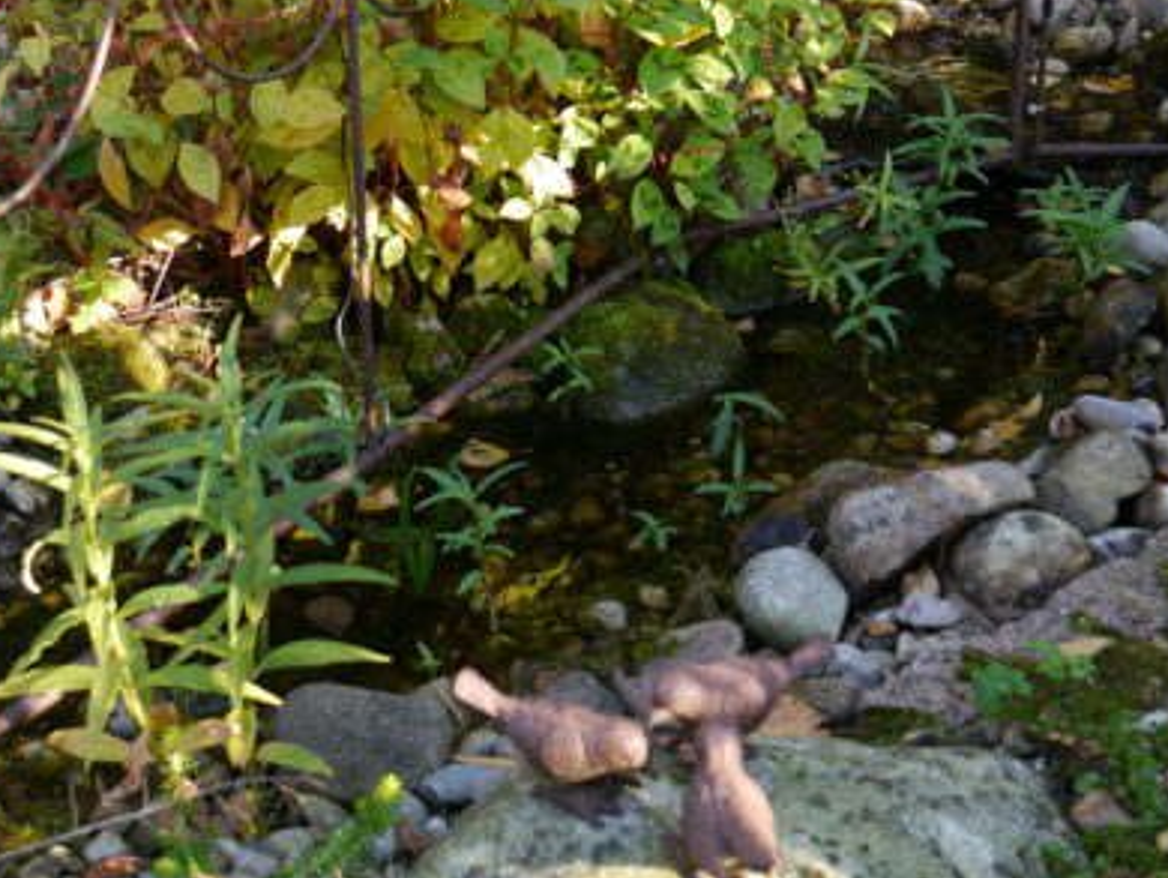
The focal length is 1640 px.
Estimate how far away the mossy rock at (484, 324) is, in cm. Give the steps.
Opposite edges: (453, 339), (515, 301)
True size ≈ 15.7 cm
Apparent size = sqrt((515 - 453)^2 + (339 - 301)^2) = 73 px
Depth = focal length * true size / apparent size = 1640 * 15.7 / 73 = 352.7 cm
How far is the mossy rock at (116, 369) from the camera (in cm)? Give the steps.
Opposite edges: (47, 382), (167, 355)
True size ≈ 25.1 cm
Apparent size = sqrt((167 - 47)^2 + (382 - 355)^2) = 123 px
Depth = focal length * true size / apparent size = 1640 * 25.1 / 123 = 334.7 cm
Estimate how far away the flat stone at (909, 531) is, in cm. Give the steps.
Opposite edges: (835, 574), (1020, 468)
True size ≈ 36.8 cm
Apparent size = sqrt((1020 - 835)^2 + (574 - 468)^2) = 213 px
Depth = focal length * true size / apparent size = 1640 * 36.8 / 213 = 283.3 cm
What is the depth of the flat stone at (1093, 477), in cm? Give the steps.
Opposite edges: (1133, 435), (1059, 517)
True size ≈ 19.4 cm
Apparent size = sqrt((1133 - 1059)^2 + (517 - 435)^2) = 110 px
Depth = focal length * true size / apparent size = 1640 * 19.4 / 110 = 289.2 cm
